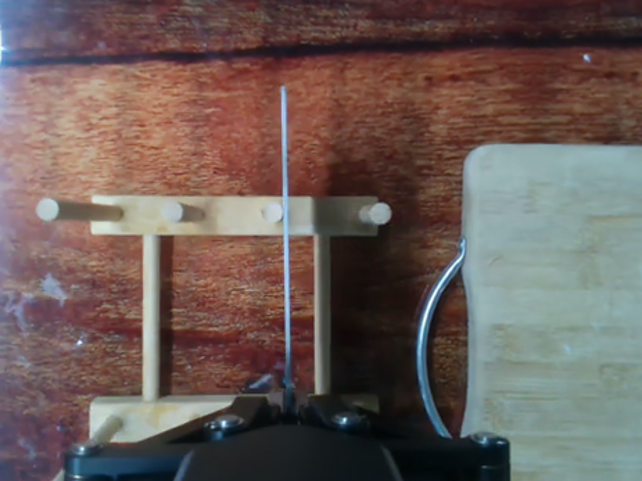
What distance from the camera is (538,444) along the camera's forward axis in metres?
0.35

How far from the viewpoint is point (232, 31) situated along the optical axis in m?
0.35

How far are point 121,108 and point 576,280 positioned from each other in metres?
0.27

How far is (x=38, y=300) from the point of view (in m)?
0.35

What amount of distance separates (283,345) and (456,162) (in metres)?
0.14

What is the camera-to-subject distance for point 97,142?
0.35m

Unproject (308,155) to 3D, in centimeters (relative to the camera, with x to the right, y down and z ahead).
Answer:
(-0.7, -4.8, 35.7)

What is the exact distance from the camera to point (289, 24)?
1.168ft

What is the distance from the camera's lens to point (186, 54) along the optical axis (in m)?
0.35

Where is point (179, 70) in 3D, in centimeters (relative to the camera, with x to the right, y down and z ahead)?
(-8.0, -9.7, 35.2)

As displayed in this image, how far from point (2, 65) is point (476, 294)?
0.29 meters

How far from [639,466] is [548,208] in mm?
150

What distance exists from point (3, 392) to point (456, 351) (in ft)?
0.84

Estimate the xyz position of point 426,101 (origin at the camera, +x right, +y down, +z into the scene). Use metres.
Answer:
(0.060, -0.079, 0.361)

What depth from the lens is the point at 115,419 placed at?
0.33 meters

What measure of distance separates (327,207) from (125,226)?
10.9 cm

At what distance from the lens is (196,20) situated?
353 mm

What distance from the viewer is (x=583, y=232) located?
34.8 cm
